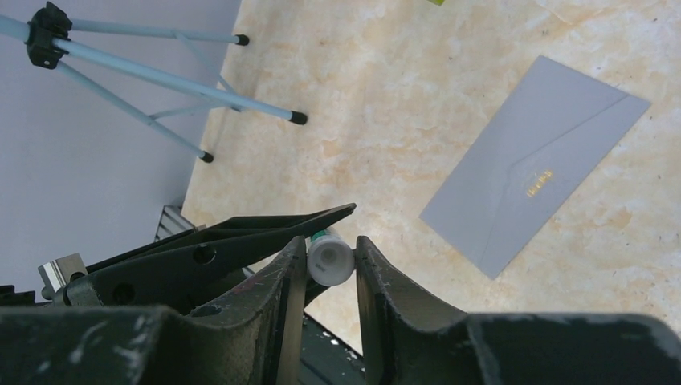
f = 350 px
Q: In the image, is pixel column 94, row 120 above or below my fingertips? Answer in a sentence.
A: Pixel column 94, row 120 appears above the fingertips in the image.
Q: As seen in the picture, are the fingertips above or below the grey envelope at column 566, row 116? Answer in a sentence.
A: The fingertips appear below the grey envelope at column 566, row 116 in the picture.
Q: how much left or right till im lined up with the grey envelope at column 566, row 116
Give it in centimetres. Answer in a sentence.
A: The lateral offset of the grey envelope at column 566, row 116 from the gripper fingertips is 23.4 cm right.
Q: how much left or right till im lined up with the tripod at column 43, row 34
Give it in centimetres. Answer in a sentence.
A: The lateral offset of the tripod at column 43, row 34 from the gripper fingertips is 30.9 cm left.
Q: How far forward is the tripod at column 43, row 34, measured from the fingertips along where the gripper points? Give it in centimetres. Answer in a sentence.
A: The approach depth from the fingertips to the tripod at column 43, row 34 is about 28.5 cm.
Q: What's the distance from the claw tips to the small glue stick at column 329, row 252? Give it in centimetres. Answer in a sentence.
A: Right now, the small glue stick at column 329, row 252 is 0.5 cm from the gripper tips.
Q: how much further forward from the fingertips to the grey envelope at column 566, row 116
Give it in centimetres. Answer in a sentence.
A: Along the tool axis, the grey envelope at column 566, row 116 sits beyond the tool tip by 20.5 cm.
